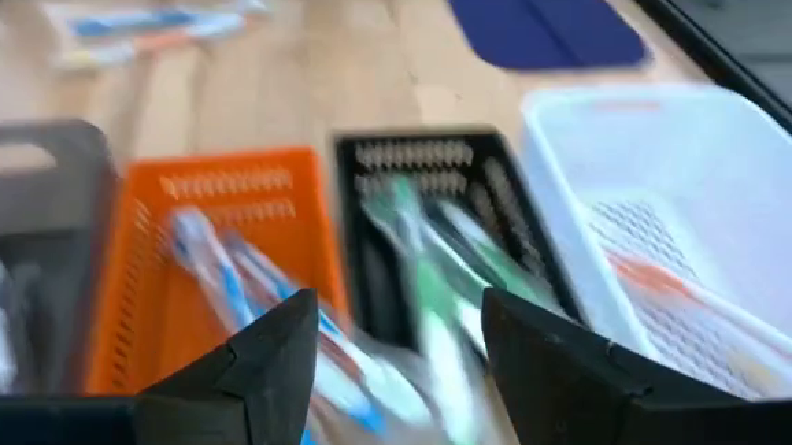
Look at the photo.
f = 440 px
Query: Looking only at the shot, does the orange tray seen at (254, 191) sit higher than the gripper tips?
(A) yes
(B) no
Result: A
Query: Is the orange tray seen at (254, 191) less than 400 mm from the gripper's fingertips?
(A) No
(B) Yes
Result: B
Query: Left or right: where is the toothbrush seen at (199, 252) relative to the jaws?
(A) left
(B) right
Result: A
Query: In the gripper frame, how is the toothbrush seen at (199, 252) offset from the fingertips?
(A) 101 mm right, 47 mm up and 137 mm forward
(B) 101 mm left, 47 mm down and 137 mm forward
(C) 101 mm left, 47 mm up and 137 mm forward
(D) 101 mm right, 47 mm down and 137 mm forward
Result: B
